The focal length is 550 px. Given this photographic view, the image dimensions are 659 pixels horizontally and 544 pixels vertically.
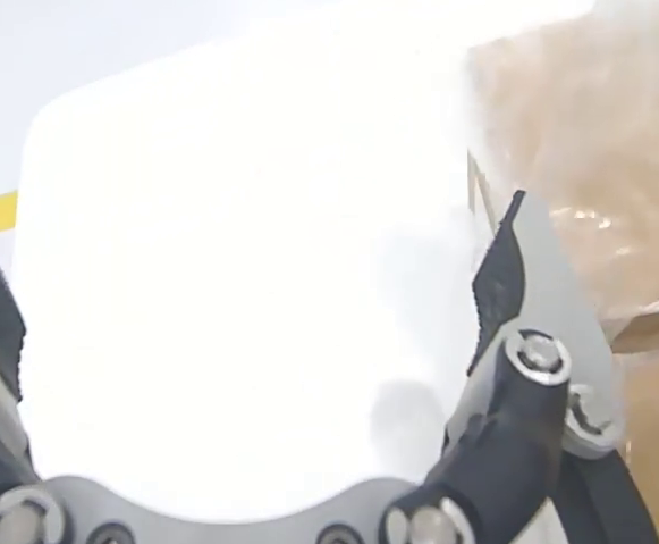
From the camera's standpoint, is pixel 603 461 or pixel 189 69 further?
pixel 189 69

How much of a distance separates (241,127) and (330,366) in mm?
203

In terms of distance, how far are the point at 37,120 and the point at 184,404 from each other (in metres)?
0.324

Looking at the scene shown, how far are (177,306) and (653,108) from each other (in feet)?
1.040

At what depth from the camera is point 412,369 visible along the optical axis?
1.190 feet

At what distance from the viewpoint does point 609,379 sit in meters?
0.097

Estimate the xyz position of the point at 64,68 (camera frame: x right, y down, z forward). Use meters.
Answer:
(-0.741, -0.561, 1.365)

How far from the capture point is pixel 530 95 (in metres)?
0.216

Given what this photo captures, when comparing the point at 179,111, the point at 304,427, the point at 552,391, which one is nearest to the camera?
the point at 552,391

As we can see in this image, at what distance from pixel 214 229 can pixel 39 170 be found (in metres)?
0.203

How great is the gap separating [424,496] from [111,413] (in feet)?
1.213

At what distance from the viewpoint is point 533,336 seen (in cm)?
9.5

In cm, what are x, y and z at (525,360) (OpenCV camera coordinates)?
(3.0, 1.3, 9.4)

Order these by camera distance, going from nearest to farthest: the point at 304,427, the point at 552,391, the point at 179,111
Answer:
the point at 552,391
the point at 304,427
the point at 179,111

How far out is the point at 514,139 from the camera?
0.213m

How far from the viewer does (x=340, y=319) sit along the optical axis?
1.246ft

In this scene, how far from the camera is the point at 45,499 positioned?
63mm

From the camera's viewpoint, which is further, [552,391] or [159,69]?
[159,69]

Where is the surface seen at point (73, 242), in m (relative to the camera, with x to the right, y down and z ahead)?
(-0.219, -0.022, 0.442)

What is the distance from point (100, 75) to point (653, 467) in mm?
1462

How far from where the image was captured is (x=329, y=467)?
1.169 ft

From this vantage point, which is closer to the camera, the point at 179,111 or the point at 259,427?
the point at 259,427

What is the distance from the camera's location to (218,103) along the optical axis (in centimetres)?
45.0
